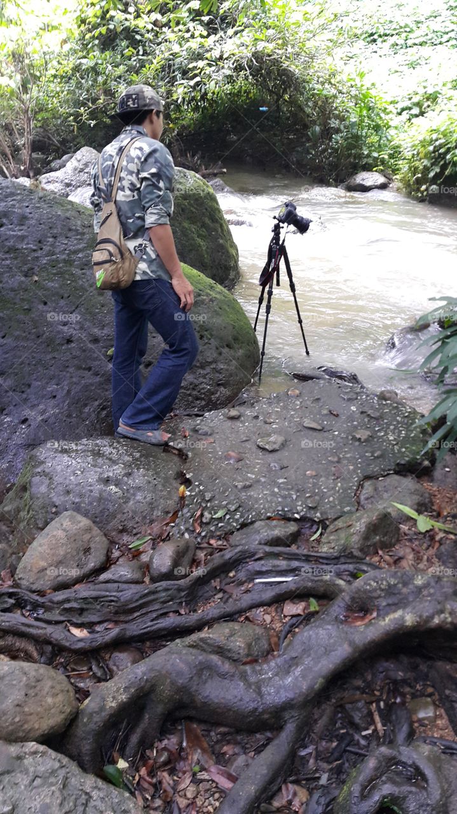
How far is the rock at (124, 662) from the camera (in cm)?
254.5
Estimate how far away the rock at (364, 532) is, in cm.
288.1
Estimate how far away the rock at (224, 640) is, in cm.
241.4
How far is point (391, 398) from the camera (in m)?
4.105
